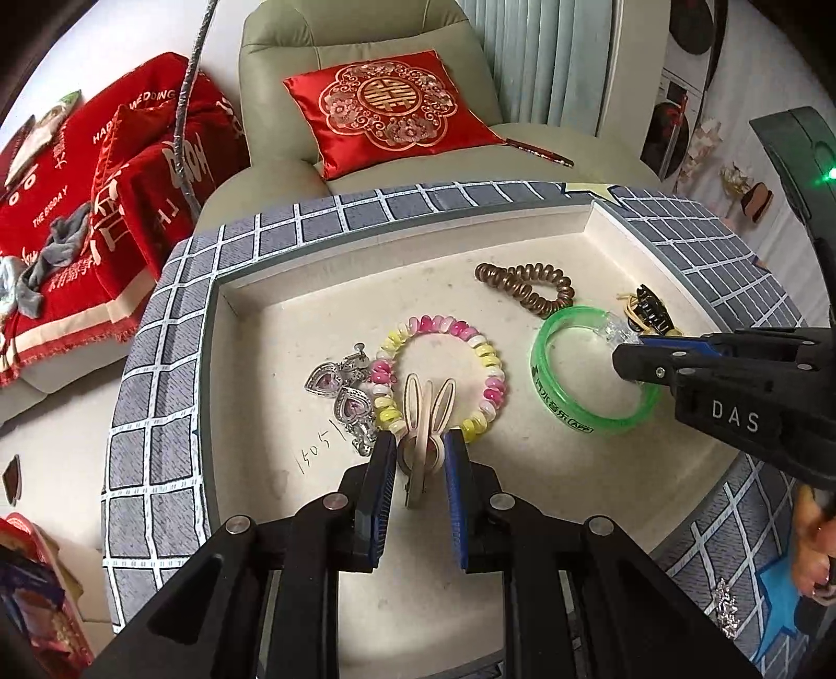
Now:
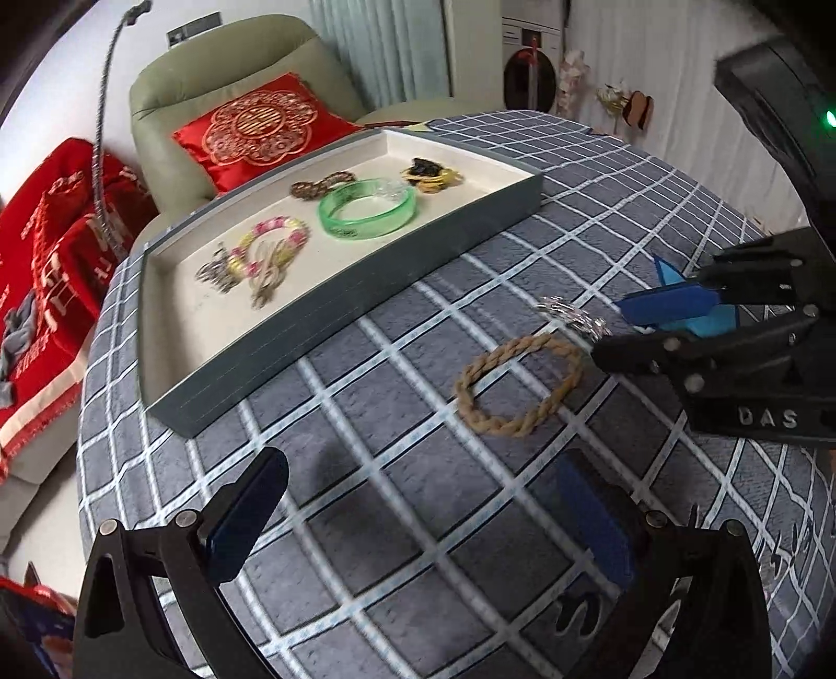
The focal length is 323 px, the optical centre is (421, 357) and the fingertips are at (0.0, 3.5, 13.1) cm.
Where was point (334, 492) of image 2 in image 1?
out of view
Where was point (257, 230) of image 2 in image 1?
[417, 326]
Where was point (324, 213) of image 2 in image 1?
[544, 367]
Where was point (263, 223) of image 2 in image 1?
[431, 318]
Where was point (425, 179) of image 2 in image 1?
[651, 332]
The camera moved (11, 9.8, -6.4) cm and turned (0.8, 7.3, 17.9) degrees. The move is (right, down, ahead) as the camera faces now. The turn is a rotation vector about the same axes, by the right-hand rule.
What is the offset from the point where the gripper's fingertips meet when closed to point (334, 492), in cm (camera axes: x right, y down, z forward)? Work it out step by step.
Same point in image 1: out of view, so can't triangulate
Estimated depth ≈ 12.0 cm
Right of the camera ≈ -3.5 cm
Down from the camera ≈ 5.5 cm
From the fingertips = (right, down, depth) - fingertips = (-3.5, 5.5, 12.0) - (0.0, 3.5, 13.1) = (-3.5, 2.0, -1.1) cm
Would the fingertips close on that exact spot? maybe
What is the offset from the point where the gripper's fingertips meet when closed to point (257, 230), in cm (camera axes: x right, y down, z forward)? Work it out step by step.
Same point in image 1: (417, 326)
Lens distortion: too large to triangulate
Estimated depth ≈ 23.1 cm
Right of the camera ≈ -13.8 cm
Down from the camera ≈ -10.6 cm
From the fingertips = (right, down, depth) - fingertips = (-13.8, -10.6, 23.1) - (0.0, 3.5, 13.1) = (-13.8, -14.1, 10.0) cm
Would the fingertips close on that exact spot? no
